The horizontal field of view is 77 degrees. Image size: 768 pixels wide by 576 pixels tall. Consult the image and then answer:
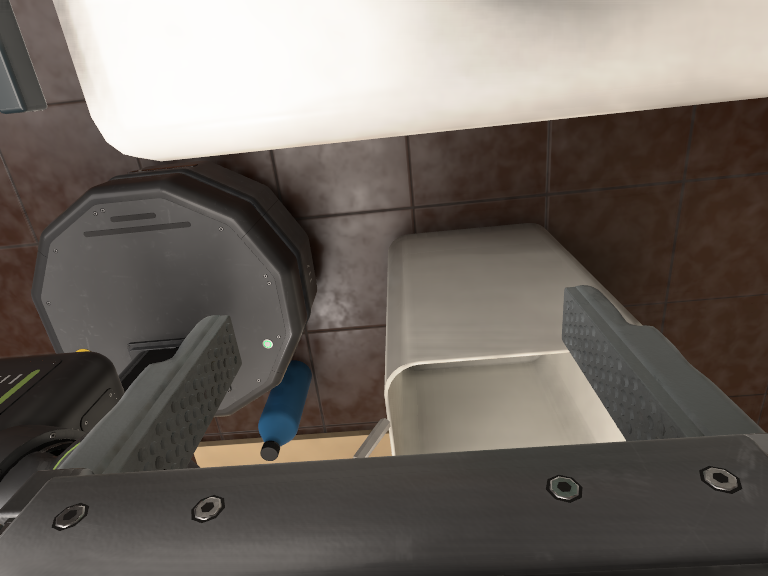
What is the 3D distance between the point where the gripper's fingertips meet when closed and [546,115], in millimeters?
134

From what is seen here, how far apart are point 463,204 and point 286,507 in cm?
106.5

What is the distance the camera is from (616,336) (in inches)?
4.92

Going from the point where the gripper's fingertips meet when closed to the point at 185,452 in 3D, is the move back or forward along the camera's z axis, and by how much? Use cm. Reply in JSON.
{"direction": "back", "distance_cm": 3.9}

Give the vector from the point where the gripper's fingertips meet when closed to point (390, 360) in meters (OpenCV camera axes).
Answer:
(0.005, 0.087, 0.499)

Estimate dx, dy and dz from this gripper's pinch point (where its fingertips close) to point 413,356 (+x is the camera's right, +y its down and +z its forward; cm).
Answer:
(3.5, 7.7, 46.8)

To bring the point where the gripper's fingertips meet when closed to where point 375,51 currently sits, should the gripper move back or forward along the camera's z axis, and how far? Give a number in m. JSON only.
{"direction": "forward", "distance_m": 0.041}

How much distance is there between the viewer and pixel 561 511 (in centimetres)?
6.3

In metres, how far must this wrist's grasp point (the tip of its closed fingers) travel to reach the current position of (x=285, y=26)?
0.137

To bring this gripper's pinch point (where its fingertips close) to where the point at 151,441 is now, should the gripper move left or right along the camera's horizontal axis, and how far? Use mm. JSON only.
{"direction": "left", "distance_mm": 57}

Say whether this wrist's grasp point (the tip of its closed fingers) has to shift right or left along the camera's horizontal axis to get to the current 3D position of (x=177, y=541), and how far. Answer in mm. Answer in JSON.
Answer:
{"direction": "left", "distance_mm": 32}

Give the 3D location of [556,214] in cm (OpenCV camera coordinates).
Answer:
(39.5, -16.8, 109.7)

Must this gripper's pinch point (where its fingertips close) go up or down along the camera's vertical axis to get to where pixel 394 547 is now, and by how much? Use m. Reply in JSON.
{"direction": "down", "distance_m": 0.019}

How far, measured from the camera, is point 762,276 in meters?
1.150

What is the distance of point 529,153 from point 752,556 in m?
1.075

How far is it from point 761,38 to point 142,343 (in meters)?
0.998

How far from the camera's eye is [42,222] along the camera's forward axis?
1.124 m

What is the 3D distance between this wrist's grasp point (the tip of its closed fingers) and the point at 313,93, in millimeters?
116

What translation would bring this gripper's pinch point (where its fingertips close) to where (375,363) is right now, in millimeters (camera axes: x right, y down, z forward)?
(-27, 186, 1103)

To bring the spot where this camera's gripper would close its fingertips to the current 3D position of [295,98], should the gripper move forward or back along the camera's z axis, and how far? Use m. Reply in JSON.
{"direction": "forward", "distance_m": 0.050}
